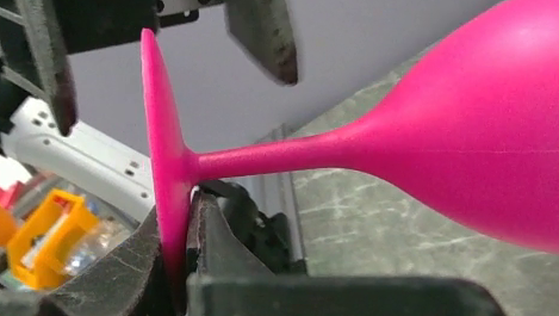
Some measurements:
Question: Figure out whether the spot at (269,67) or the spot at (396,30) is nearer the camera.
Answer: the spot at (269,67)

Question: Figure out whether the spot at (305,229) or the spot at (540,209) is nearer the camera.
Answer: the spot at (540,209)

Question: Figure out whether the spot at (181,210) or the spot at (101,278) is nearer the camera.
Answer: the spot at (101,278)

